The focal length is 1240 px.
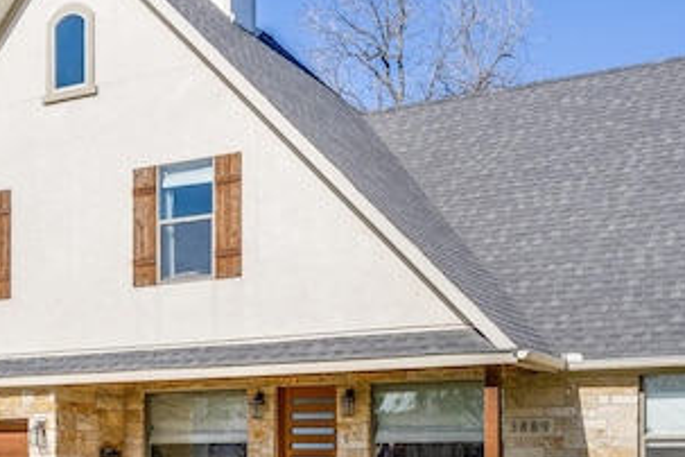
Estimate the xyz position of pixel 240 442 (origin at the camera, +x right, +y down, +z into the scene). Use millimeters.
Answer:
(-1261, 2647, 15244)

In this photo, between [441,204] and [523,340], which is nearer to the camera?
[523,340]

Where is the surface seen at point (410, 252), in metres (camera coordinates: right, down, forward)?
(0.73, 0.26, 13.42)

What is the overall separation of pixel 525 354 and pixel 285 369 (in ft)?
9.31

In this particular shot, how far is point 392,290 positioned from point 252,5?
698 centimetres

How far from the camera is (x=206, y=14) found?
16640 millimetres

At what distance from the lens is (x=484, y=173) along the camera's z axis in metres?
16.8

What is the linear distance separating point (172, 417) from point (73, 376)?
1.58 m

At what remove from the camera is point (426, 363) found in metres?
12.9

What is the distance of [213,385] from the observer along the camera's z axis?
15.3 m

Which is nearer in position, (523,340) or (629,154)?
(523,340)

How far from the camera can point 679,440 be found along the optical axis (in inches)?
512

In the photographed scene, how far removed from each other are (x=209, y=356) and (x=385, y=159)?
4.28 m

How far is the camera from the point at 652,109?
1664 cm

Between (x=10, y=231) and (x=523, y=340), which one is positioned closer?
(x=523, y=340)

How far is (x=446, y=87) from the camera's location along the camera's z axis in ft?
98.7

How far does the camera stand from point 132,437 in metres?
15.9

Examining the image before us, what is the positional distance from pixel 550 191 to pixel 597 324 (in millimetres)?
2775

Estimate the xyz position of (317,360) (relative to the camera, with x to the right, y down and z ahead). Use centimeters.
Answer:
(-27, 144, 1347)

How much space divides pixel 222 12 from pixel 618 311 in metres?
7.72

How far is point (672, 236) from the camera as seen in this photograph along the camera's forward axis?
47.1ft
